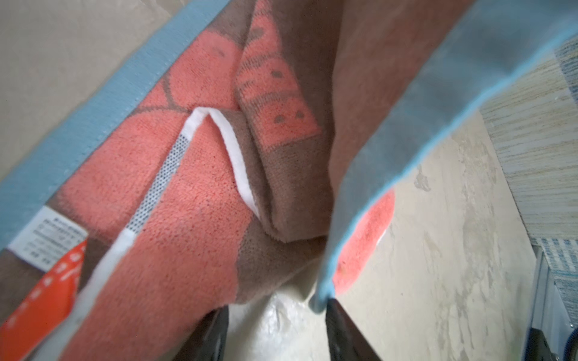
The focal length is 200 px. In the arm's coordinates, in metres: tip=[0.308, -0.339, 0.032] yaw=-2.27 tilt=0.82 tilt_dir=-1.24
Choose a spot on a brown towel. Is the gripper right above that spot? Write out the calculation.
Brown towel: at (193, 203)
Spot straight below the gripper: (262, 283)
Offset right in the image ≈ -0.036 m
Offset up in the image ≈ 0.038 m
Image right, in the arm's axes = (cos(yaw), sin(yaw)) = (cos(-2.27), sin(-2.27)) = (-0.644, -0.765)
Image up, in the arm's axes = (-sin(yaw), cos(yaw)) = (0.765, -0.644)
Move = offset right × image right + offset up × image up = -0.036 × (-0.644, -0.765) + 0.038 × (0.765, -0.644) = (0.052, 0.003) m
Goal = tip + move = (0.308, -0.339) + (0.052, 0.003) = (0.360, -0.336) m
Length of the move = √(0.052² + 0.003²) = 0.052 m
Lined up (within 0.02 m)? 0.052 ≥ 0.02, so no
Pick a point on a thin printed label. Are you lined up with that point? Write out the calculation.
Thin printed label: at (47, 238)
Spot straight below the gripper: (262, 283)
Offset right in the image ≈ -0.086 m
Offset up in the image ≈ 0.024 m
Image right, in the arm's axes = (cos(yaw), sin(yaw)) = (cos(-2.27), sin(-2.27)) = (-0.644, -0.765)
Image up, in the arm's axes = (-sin(yaw), cos(yaw)) = (0.765, -0.644)
Move = offset right × image right + offset up × image up = -0.086 × (-0.644, -0.765) + 0.024 × (0.765, -0.644) = (0.074, 0.050) m
Goal = tip + move = (0.308, -0.339) + (0.074, 0.050) = (0.382, -0.289) m
Length of the move = √(0.074² + 0.050²) = 0.089 m
Lined up (within 0.02 m)? 0.089 ≥ 0.02, so no
